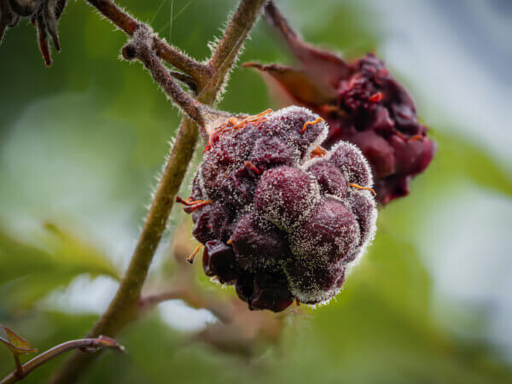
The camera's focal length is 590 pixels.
Question: Is the blackberry seen at (281,207) small enough across to fit a 2 in opening? Reply YES or NO.
Answer: YES

